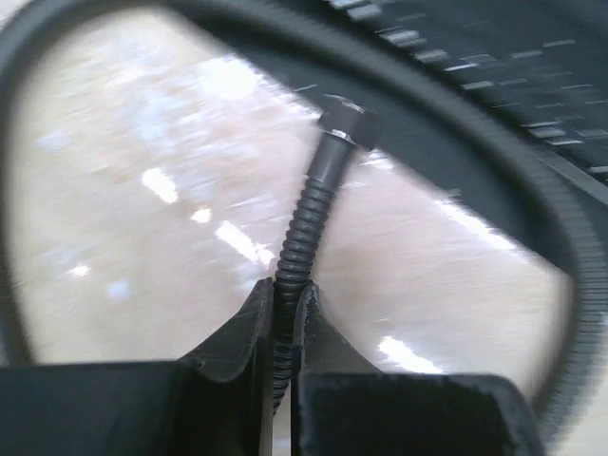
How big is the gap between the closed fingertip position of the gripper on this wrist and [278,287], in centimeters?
0.7

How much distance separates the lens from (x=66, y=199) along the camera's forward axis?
15.7cm

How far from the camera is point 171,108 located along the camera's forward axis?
0.500ft

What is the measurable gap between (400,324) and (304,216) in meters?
0.058

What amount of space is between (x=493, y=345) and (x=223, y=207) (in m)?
0.122

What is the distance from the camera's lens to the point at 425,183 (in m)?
0.146

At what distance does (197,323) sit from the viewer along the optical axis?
15.5cm

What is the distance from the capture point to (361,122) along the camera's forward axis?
0.142m

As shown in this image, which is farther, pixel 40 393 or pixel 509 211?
pixel 509 211

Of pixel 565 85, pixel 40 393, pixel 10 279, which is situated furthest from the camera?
pixel 10 279

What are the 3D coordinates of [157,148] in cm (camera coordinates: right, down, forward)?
(-6.4, -3.4, 15.3)

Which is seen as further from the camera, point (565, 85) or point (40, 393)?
point (565, 85)

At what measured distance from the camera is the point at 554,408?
0.144 metres

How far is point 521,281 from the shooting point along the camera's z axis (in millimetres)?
145

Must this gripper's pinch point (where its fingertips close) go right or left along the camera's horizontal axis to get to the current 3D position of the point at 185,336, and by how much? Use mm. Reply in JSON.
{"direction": "left", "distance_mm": 44}

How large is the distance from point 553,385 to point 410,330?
0.193ft

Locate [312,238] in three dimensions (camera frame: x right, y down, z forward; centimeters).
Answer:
(0.1, 0.3, 14.4)

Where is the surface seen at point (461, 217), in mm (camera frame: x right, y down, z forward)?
(60, -5, 146)

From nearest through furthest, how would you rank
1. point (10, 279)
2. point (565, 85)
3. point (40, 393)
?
point (40, 393) < point (565, 85) < point (10, 279)

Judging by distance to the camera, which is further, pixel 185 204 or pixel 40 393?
pixel 185 204

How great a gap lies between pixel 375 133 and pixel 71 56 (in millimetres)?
132

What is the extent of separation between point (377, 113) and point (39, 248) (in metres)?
0.154

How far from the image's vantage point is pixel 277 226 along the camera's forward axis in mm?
151

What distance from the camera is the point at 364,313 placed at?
150 mm

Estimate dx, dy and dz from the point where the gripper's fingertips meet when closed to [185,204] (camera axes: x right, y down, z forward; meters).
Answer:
(-0.043, -0.035, 0.005)

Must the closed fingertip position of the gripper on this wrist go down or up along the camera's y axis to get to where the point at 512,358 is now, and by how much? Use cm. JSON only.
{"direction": "down", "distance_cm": 2.6}

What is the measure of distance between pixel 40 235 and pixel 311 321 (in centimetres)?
13.2
